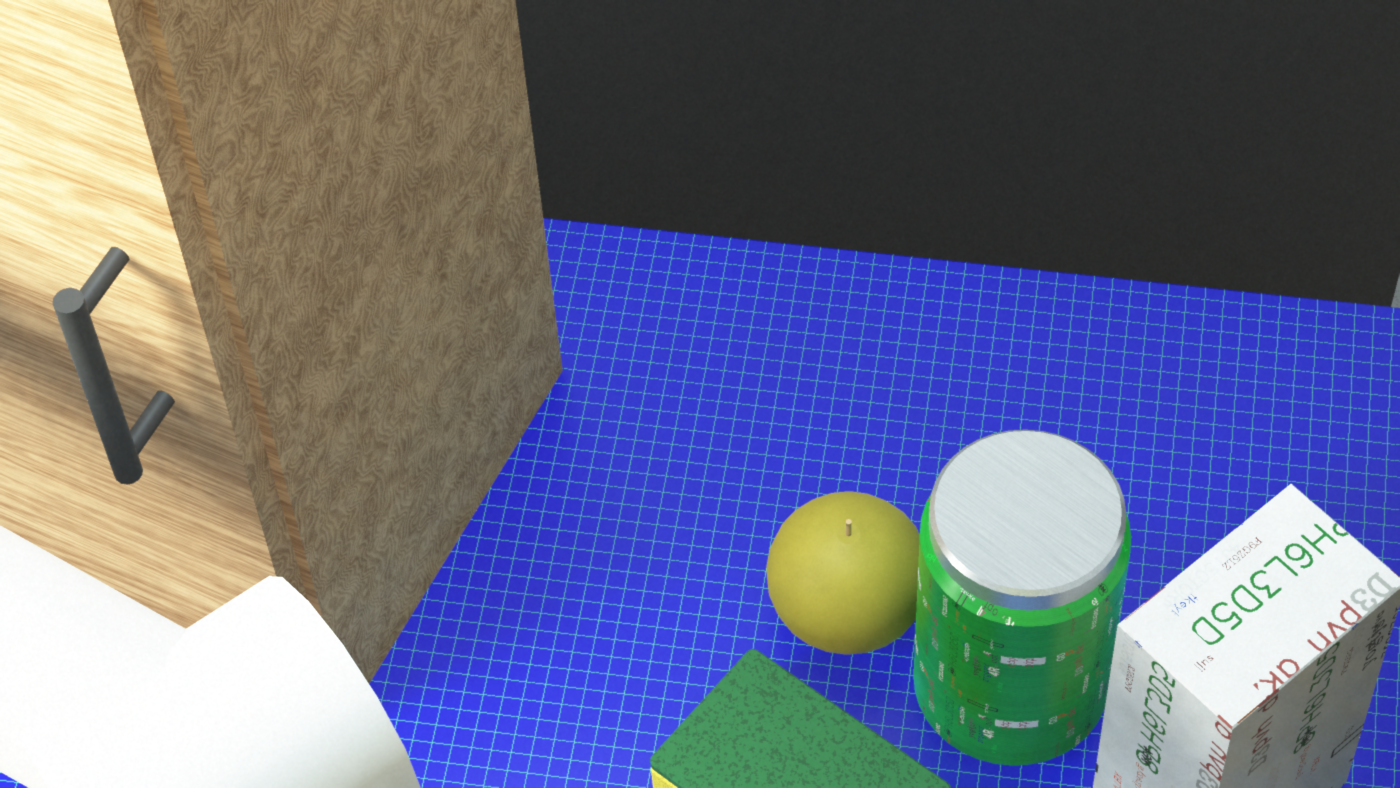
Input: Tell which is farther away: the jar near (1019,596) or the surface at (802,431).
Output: That's the surface at (802,431).
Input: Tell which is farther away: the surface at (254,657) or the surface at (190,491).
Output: That's the surface at (190,491).
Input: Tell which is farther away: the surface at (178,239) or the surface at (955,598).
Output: That's the surface at (955,598).
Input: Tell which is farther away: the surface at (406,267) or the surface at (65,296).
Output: That's the surface at (406,267).
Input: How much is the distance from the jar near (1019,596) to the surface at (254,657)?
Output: About 0.34 metres, straight-line.
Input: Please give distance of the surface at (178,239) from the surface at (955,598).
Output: Best guess: 0.36 metres.
